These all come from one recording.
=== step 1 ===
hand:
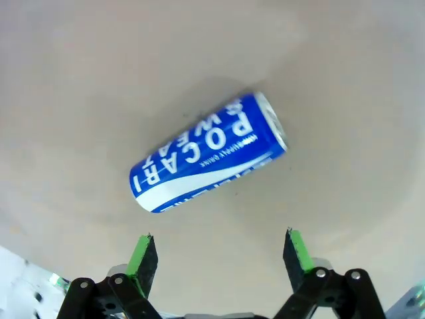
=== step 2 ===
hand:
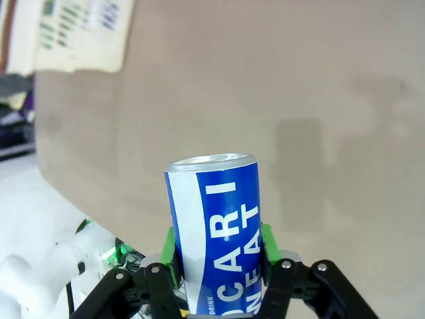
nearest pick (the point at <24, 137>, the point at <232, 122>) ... point at <232, 122>
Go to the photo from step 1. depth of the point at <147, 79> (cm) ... 19.5
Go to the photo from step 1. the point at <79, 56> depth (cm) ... 19.0
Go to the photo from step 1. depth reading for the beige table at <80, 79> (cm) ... 20.3
